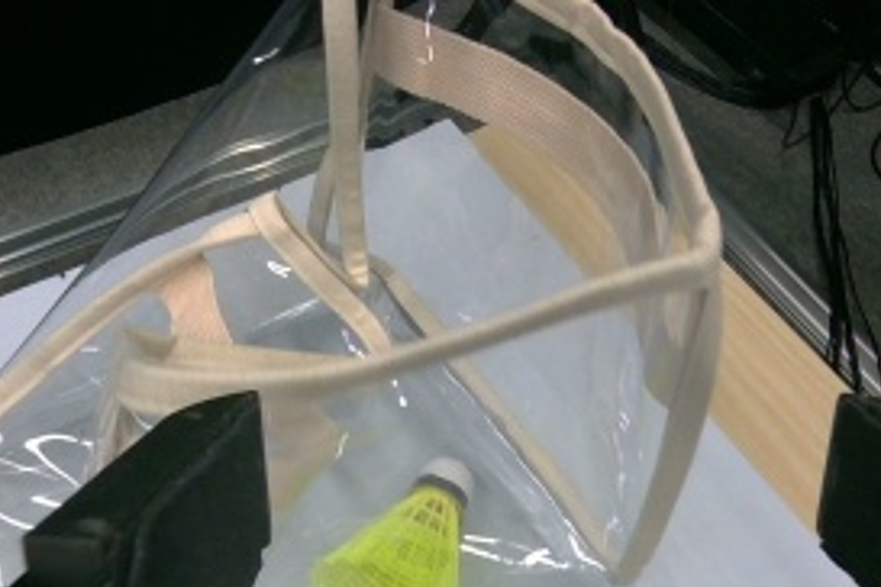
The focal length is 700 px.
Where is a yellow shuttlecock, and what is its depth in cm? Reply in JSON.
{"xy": [385, 582], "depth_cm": 29.2}
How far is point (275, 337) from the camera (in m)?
0.311
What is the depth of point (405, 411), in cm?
35.1
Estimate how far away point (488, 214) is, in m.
0.418
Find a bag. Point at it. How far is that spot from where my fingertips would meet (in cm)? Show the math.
Where the fingertips would meet: at (541, 427), depth ≈ 11.2 cm
Bag: at (408, 253), depth ≈ 39.7 cm
Forward = object depth − fingertip depth = 39.7 − 11.2 = 28.5 cm
Right of the fingertips ≈ -5.3 cm
Down from the fingertips ≈ -8.2 cm
Distance = √(forward² + right² + down²) = √(28.5² + (-5.3)² + (-8.2)²) = 30.1 cm
